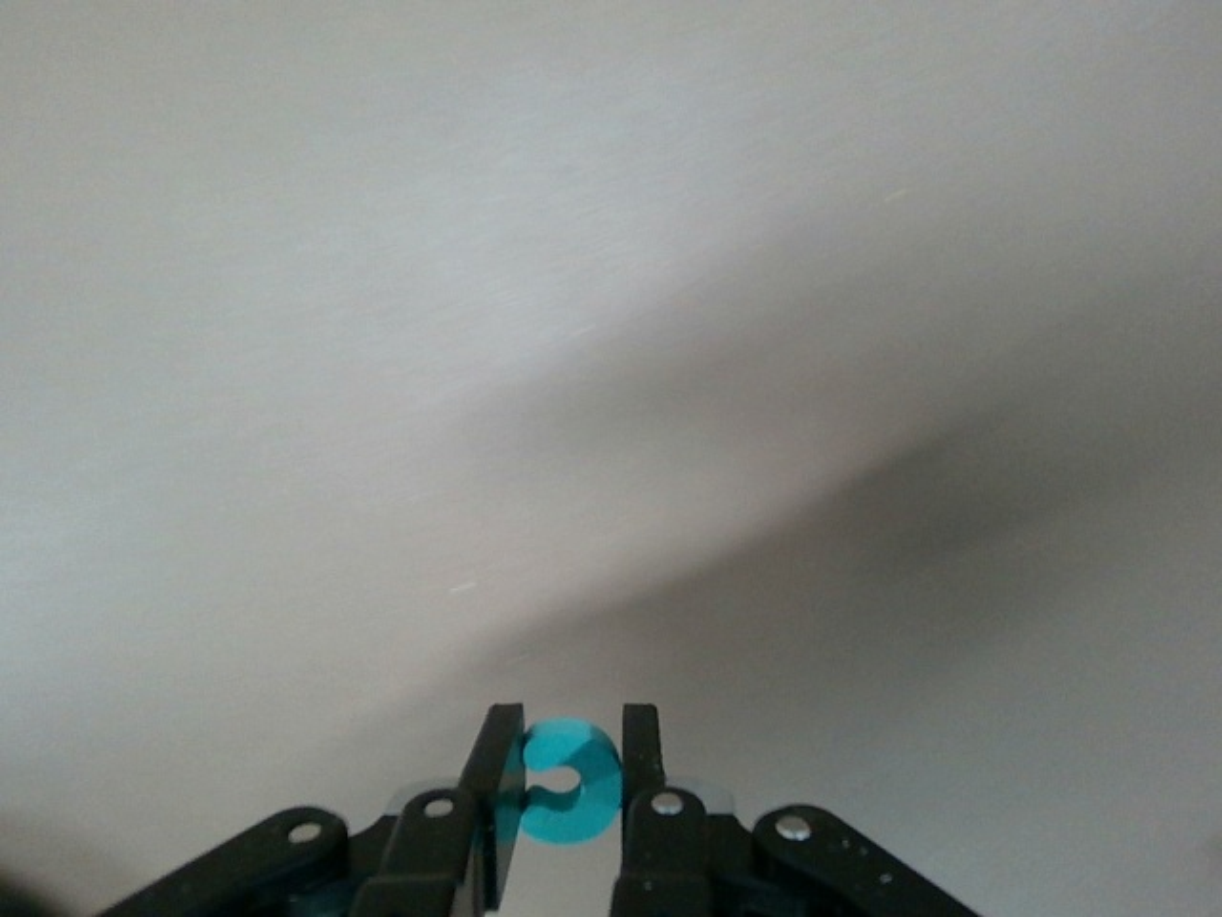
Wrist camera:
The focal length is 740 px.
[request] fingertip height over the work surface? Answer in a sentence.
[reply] The tips are 6.3 cm up.
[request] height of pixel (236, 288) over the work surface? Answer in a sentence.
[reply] Its height is 0.0 cm.
